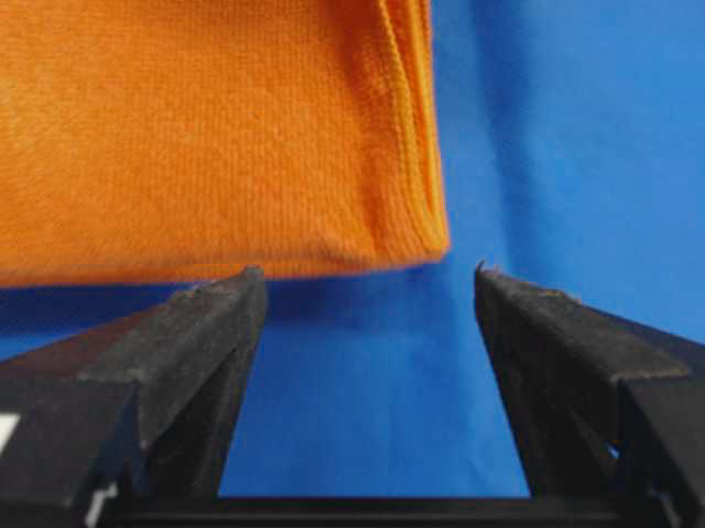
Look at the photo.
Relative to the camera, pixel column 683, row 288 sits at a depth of 221 mm.
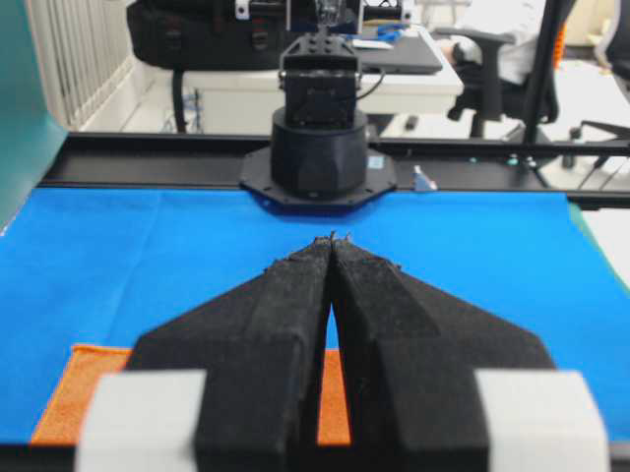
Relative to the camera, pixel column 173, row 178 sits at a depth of 860 mm.
